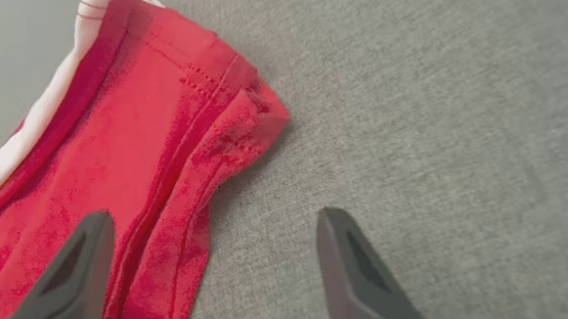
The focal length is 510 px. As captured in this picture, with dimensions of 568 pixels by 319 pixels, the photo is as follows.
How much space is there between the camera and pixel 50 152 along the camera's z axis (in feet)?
0.69

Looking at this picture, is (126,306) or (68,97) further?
(68,97)

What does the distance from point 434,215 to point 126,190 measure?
9.8 cm

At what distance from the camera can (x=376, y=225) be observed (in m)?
0.12

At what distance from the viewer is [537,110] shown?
0.11 m

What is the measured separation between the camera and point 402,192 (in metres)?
0.12

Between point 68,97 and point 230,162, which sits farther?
point 68,97

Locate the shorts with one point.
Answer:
(88, 202)

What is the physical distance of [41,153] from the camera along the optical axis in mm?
211

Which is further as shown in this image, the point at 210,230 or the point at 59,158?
the point at 59,158

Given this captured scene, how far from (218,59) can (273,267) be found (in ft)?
0.23

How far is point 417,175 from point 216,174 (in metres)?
0.05

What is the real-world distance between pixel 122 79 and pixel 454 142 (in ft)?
0.45

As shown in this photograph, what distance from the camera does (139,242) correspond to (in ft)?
0.49

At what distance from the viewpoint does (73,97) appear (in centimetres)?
21.1

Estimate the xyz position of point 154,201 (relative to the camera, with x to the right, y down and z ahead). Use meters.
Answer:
(-0.040, 0.013, 0.152)

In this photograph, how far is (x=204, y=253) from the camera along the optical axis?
14.6 centimetres

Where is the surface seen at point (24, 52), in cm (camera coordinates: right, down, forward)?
(-33.3, -13.7, 60.5)
